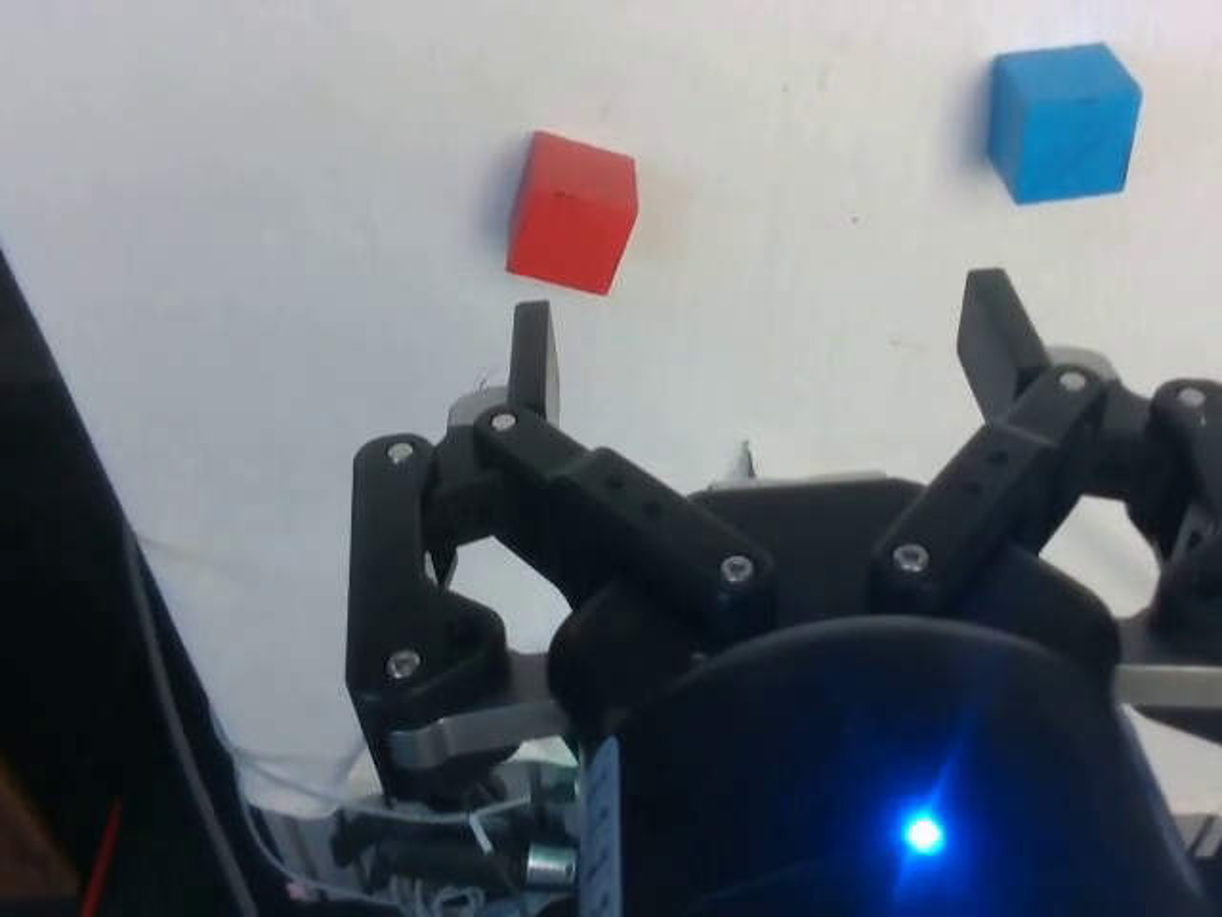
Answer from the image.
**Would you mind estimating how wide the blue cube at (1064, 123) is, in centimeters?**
7.7

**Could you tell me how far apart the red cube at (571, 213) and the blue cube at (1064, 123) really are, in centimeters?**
21.5

